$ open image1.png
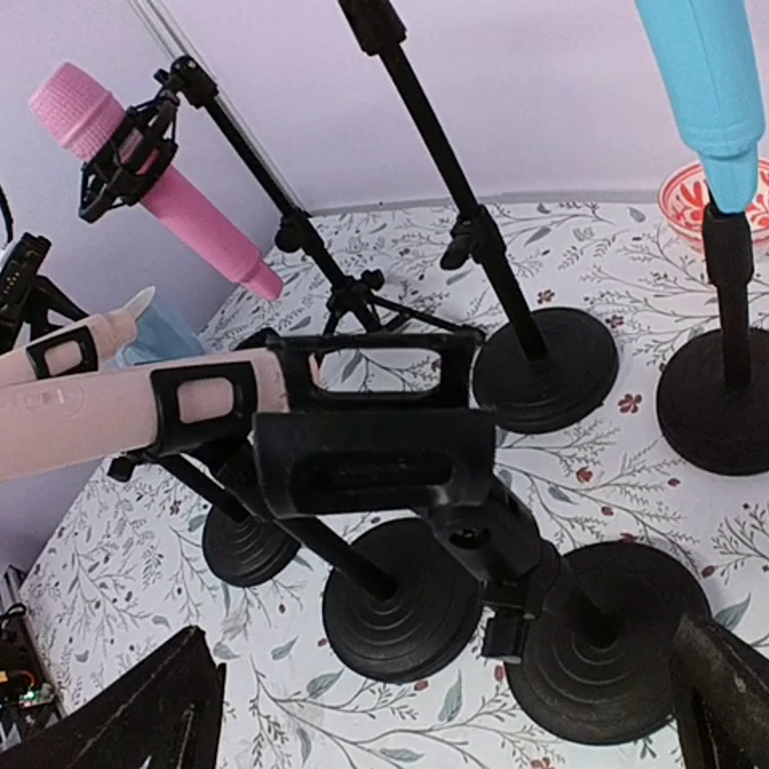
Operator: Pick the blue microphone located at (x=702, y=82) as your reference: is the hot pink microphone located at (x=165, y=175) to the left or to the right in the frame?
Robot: left
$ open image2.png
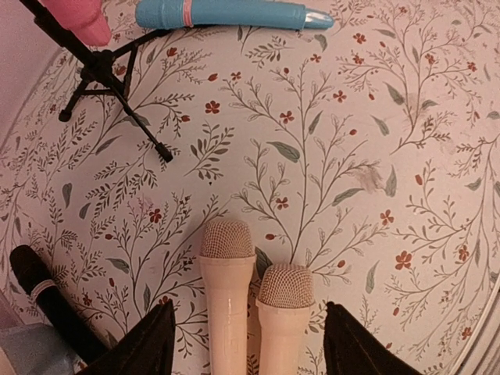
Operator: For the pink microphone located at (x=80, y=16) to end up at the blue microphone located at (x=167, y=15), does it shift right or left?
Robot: right
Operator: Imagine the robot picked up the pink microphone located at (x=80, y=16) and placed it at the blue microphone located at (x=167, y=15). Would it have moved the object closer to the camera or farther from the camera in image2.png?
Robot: farther
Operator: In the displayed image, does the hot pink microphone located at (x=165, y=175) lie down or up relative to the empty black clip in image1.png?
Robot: up
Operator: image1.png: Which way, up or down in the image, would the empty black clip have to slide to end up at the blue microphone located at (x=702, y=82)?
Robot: up
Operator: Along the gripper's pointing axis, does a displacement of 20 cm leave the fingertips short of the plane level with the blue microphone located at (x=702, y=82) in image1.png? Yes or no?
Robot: no
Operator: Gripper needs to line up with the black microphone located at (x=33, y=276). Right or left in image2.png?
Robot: left
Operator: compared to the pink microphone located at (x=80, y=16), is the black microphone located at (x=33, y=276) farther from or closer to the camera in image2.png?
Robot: farther
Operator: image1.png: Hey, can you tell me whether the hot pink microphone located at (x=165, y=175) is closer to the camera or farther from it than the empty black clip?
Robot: farther
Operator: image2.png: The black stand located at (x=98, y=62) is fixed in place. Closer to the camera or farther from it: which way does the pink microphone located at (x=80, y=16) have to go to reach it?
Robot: farther
